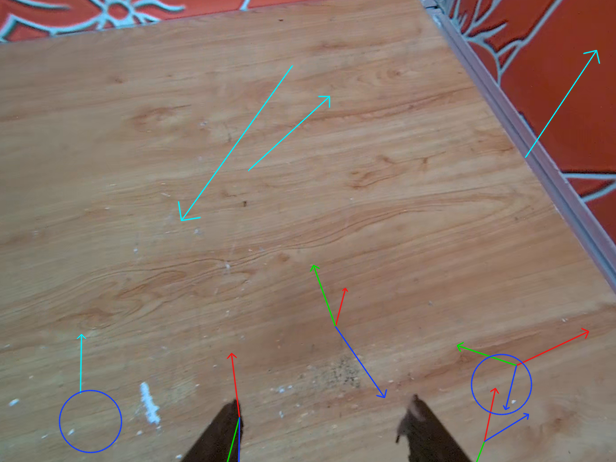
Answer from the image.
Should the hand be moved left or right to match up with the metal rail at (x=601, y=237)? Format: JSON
{"value": "right"}
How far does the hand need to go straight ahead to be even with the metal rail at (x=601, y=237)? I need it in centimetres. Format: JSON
{"value_cm": 23.1}
